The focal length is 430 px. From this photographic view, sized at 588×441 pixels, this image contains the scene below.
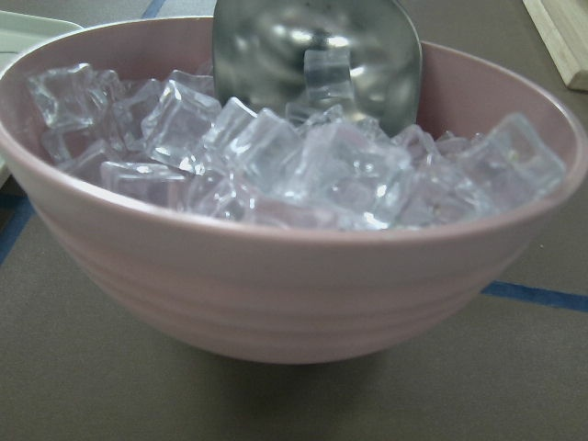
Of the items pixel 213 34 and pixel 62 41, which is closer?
pixel 62 41

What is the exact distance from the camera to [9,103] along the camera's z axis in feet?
0.442

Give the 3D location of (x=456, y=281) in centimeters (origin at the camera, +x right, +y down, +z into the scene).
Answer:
(4.1, 1.5, 10.9)

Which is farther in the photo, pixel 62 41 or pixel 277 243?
pixel 62 41

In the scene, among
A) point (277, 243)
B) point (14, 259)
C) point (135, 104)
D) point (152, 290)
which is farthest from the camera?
point (14, 259)

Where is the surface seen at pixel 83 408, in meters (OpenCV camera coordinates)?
(-0.090, 0.079, 0.181)

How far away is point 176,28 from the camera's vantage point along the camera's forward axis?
0.201 metres

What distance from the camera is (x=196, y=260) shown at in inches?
3.67

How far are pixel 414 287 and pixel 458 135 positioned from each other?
0.130m

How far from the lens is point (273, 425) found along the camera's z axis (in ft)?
0.606

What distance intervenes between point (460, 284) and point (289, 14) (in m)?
0.139

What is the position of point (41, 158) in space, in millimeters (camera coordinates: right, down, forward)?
(-86, -22, 146)

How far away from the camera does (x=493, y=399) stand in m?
0.201

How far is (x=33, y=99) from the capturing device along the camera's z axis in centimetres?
14.7

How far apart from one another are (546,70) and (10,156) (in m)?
0.407

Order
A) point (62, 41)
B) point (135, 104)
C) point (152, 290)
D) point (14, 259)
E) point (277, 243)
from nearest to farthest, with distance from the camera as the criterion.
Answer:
point (277, 243) → point (152, 290) → point (62, 41) → point (135, 104) → point (14, 259)

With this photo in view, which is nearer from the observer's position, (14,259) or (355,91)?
(355,91)

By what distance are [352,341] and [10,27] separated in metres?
0.352

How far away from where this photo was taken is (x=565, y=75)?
0.358m

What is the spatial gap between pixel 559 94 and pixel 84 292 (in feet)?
1.238

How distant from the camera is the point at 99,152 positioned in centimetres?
15.7

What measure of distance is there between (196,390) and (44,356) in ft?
0.230

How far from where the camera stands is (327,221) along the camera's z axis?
143mm
